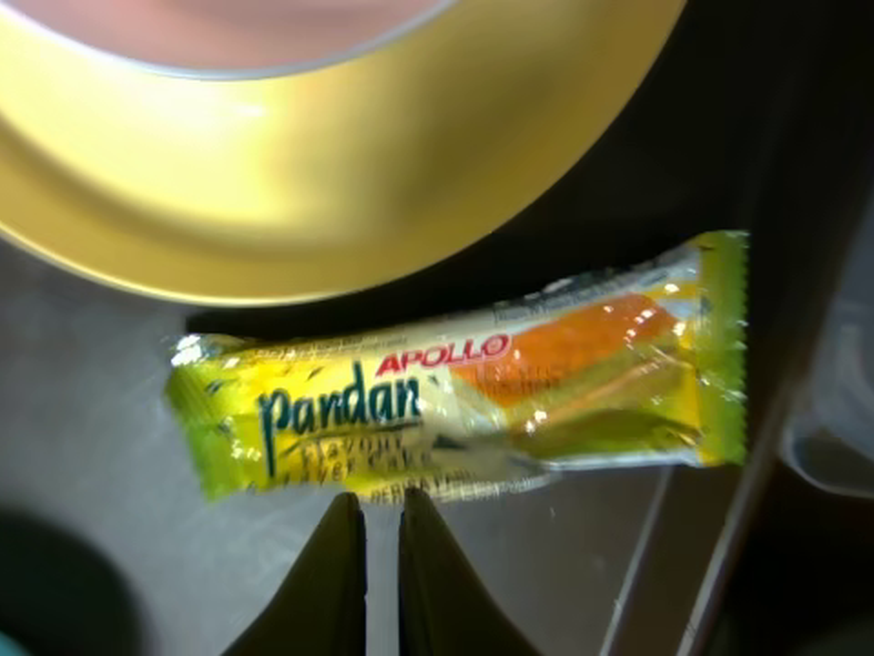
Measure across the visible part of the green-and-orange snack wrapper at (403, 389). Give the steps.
True span ~ 13.0 cm
Endpoints: (180, 419), (744, 345)
Span in pixels = sqrt((744 - 180)**2 + (419 - 345)**2) = 569 px
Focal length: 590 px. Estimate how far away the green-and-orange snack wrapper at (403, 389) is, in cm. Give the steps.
Distance from the camera = focal length * true span / span in pixels = 590 * 13.0 / 569 = 13.5 cm
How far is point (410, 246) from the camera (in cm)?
13.2
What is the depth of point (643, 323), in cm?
13.3
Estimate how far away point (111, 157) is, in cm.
13.6
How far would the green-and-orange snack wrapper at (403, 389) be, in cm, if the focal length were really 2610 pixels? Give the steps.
Distance from the camera = focal length * true span / span in pixels = 2610 * 13.0 / 569 = 59.6 cm
